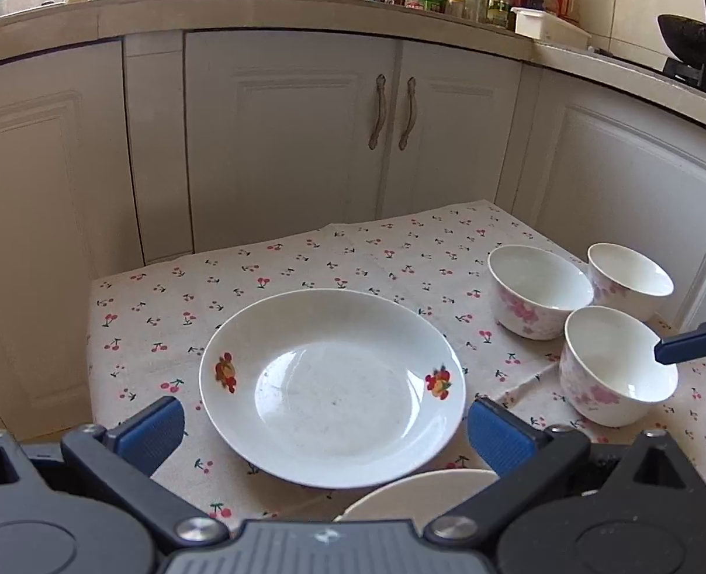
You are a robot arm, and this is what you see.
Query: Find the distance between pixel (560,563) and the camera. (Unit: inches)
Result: 1.8 in
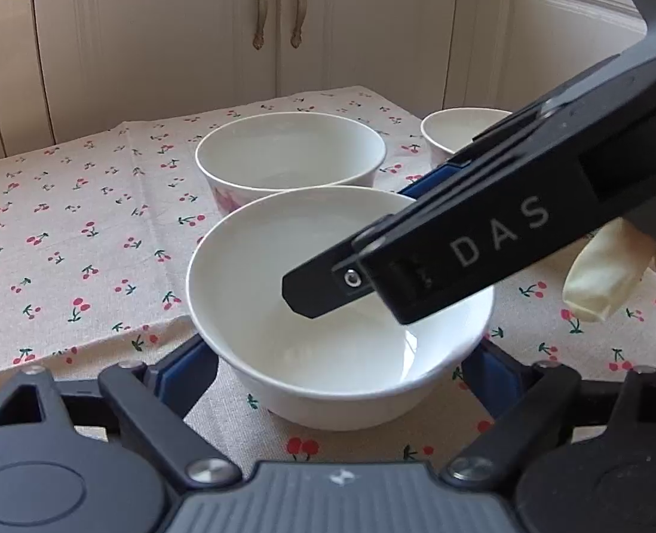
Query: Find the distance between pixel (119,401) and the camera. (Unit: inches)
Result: 3.2 in
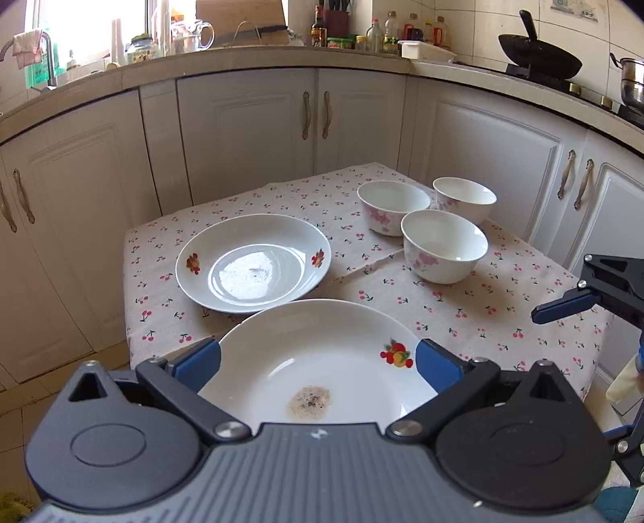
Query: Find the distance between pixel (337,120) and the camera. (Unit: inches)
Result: 32.7 in
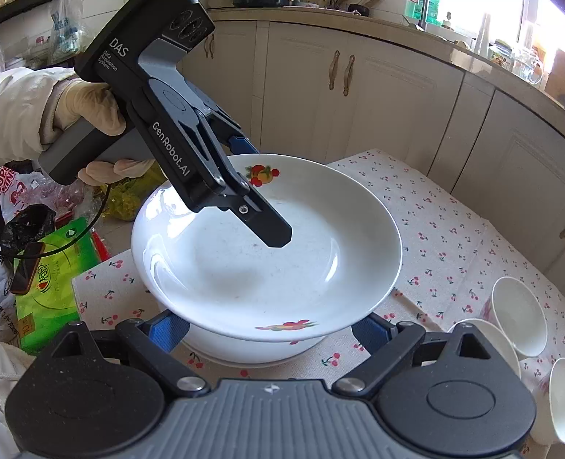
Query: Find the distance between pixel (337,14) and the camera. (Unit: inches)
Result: 24.1 in
